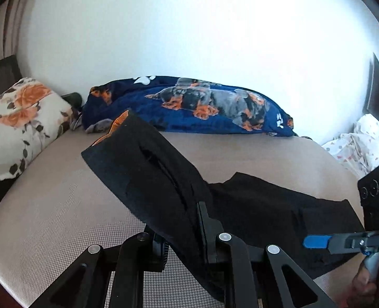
- point-to-point distance point [103, 91]–point [144, 36] (millimeters): 273
- sensor-to-blue dog-print blanket at [195, 107] distance (millimeters): 502
- distance from camera to the beige mattress at [51, 212] (millimeters): 197
